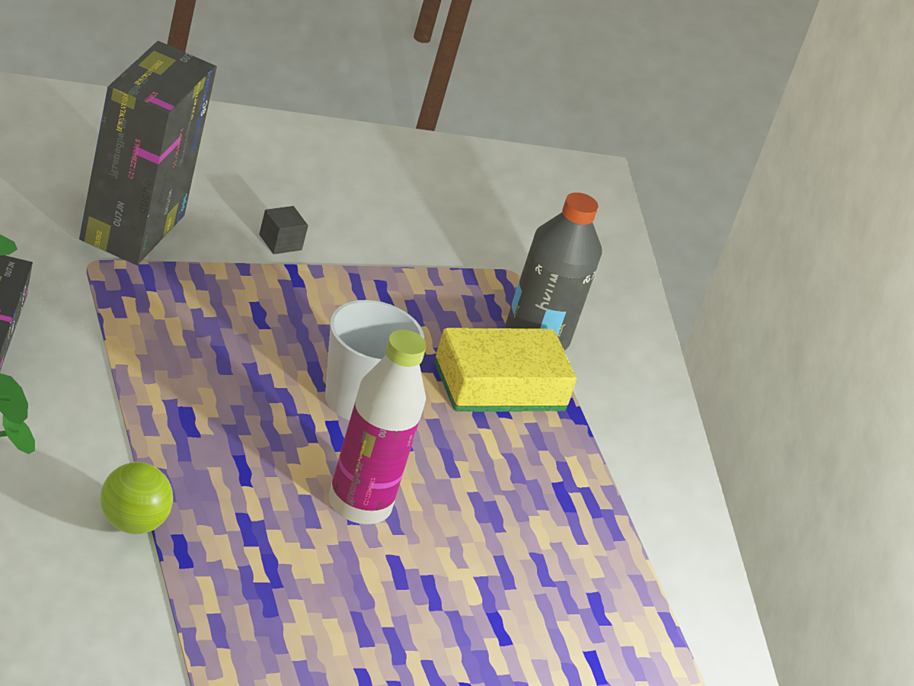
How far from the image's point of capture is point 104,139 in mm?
2169

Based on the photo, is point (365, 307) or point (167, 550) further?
point (365, 307)

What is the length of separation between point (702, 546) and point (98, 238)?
60.5 cm

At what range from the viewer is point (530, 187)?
97.97 inches

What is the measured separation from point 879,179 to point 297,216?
0.540m

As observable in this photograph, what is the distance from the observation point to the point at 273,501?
203.3 cm

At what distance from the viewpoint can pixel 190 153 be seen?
2.241m

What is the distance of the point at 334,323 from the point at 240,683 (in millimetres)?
372

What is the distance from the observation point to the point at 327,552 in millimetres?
2003

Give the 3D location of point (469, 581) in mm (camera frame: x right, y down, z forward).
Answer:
(10, 193, 2017)

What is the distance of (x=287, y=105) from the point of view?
375.5cm

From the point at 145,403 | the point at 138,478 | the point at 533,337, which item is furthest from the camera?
the point at 533,337

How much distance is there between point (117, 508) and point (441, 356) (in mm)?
392

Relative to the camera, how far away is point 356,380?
2101 millimetres

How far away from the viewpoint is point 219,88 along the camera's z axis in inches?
147.47

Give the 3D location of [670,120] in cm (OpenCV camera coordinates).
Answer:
(34.4, -35.8, 399.3)

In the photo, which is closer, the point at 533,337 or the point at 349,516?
the point at 349,516
